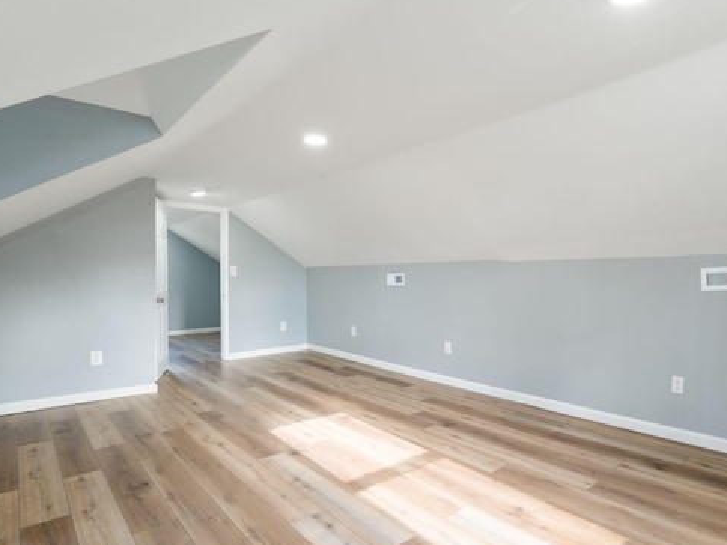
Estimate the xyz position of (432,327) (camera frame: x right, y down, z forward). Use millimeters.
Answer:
(719, 564, 4299)

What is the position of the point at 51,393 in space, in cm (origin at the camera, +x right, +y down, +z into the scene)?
(-254, 100, 372)

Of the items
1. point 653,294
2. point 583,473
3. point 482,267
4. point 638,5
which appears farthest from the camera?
point 482,267

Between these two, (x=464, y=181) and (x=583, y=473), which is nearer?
(x=583, y=473)

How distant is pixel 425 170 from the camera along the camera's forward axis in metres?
3.14

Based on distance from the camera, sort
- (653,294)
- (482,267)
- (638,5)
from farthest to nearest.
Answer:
1. (482,267)
2. (653,294)
3. (638,5)

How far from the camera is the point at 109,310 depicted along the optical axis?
3.94 m

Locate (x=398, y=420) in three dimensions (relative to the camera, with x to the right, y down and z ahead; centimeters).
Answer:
(27, 111, 314)

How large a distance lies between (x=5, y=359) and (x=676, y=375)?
4.87 metres

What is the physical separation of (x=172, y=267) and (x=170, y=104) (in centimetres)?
613

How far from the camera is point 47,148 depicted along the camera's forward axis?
2.45 m

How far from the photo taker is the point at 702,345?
243 cm

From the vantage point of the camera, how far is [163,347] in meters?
5.00

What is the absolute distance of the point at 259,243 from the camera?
5865mm

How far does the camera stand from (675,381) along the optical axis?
8.36 feet

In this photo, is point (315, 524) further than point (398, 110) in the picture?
No

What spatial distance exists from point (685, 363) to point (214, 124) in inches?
126

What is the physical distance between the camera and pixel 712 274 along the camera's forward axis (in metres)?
2.41

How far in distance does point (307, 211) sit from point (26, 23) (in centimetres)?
376

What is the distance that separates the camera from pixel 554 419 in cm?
302

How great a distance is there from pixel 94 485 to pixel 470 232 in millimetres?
2953

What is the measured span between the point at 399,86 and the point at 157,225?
3.32 m

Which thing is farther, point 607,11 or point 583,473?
point 583,473
